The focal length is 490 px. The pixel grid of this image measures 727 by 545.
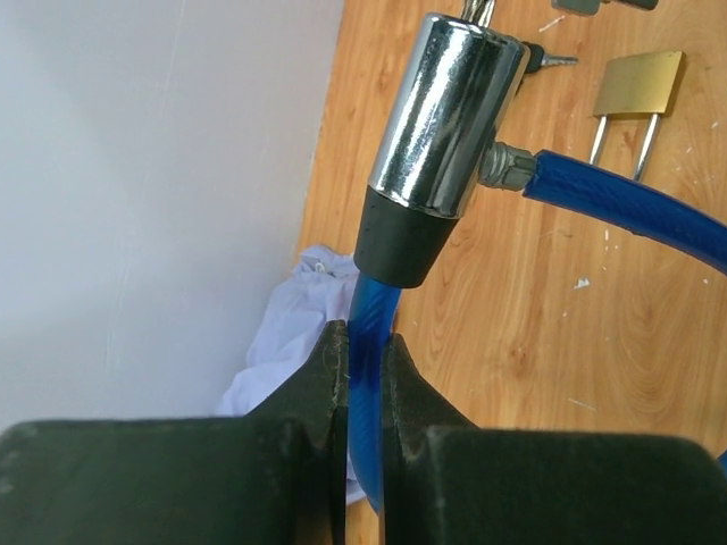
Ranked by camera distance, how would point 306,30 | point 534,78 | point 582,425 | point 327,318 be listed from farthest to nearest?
point 306,30 → point 327,318 → point 534,78 → point 582,425

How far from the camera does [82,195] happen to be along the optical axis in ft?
1.963

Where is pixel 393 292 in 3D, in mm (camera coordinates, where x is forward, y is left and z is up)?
(124, -8, -5)

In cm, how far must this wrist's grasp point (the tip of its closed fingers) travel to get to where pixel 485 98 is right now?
7.8

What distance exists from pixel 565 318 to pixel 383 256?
32.4 centimetres

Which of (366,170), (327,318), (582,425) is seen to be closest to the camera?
(582,425)

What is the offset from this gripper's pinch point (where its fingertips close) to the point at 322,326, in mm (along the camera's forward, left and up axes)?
(427, 50, -43)

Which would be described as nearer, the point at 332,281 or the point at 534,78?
the point at 534,78

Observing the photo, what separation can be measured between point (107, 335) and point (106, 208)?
16.0cm

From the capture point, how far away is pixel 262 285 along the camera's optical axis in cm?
74.7

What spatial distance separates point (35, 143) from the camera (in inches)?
22.34

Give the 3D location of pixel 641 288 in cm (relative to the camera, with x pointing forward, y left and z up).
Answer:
(35.1, -20.2, -1.2)

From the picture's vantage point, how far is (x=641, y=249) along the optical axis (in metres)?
0.357

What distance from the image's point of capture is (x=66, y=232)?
0.591 meters

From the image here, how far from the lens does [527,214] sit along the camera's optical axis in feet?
1.449

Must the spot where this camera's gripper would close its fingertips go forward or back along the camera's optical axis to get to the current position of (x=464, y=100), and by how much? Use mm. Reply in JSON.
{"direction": "back", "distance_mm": 51}

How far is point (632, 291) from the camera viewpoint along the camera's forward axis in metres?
0.357

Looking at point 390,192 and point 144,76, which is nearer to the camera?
point 390,192

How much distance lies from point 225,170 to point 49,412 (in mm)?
381

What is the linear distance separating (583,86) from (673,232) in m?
0.348

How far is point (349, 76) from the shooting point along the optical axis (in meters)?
0.743

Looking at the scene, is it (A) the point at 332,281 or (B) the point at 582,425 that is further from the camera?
(A) the point at 332,281

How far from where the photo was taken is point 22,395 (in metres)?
0.572

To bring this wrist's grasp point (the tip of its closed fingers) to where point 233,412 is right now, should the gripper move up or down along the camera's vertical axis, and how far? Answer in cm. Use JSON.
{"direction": "down", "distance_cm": 15.4}

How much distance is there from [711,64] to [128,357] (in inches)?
26.70

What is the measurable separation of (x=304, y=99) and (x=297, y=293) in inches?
12.56

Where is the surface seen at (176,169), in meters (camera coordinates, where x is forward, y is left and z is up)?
(0.663, 0.251, 0.138)
